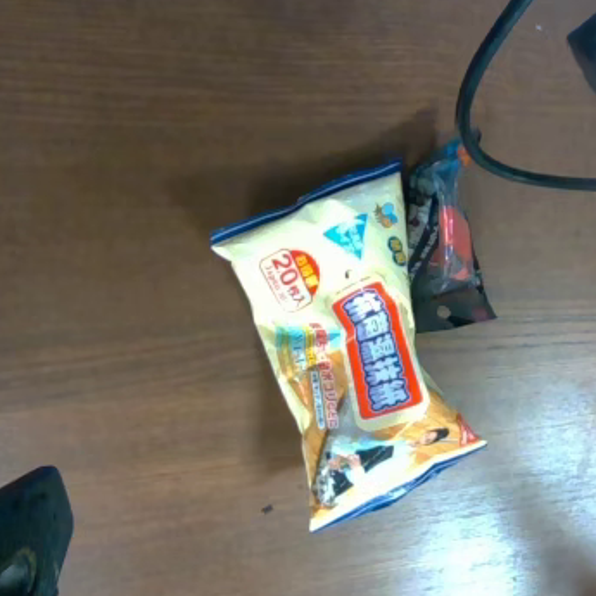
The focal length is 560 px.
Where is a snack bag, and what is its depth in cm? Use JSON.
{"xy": [318, 253], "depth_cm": 35.8}
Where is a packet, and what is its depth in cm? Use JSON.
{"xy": [444, 272], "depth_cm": 38.1}
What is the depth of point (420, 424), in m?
0.355
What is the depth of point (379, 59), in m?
0.382
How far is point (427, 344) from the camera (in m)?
0.419
